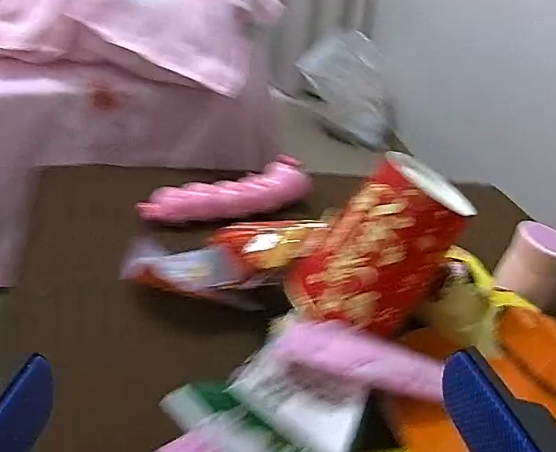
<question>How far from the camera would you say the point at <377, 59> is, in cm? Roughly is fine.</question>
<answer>About 183cm</answer>
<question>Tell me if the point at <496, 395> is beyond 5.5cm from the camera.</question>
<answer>Yes</answer>
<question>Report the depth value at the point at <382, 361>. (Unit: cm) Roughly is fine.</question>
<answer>About 21cm</answer>
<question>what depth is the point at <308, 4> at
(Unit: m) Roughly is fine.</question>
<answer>About 2.08m</answer>
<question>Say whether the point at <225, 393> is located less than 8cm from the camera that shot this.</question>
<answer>No</answer>
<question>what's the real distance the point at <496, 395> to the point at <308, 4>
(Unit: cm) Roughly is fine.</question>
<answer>About 226cm</answer>
